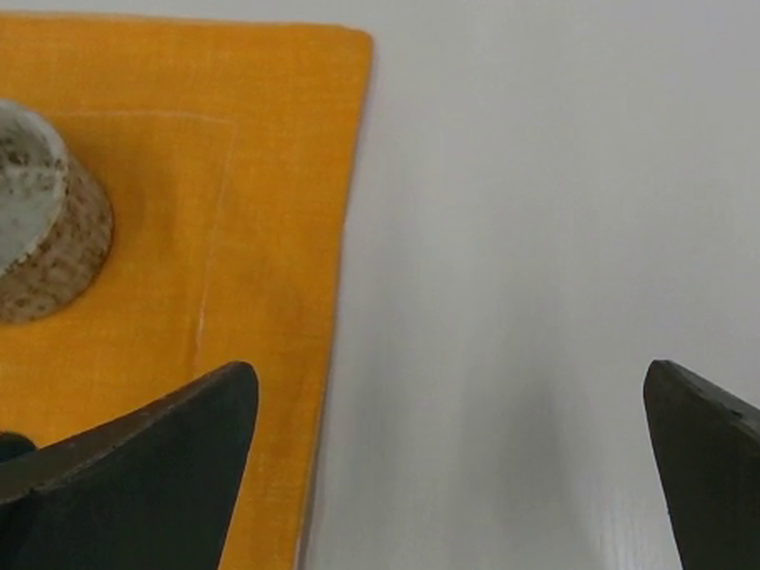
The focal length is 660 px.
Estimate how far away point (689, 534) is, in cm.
12.4
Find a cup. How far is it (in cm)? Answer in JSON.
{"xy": [2, 210], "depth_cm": 23.7}
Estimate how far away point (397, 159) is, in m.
0.252
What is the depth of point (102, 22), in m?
0.270
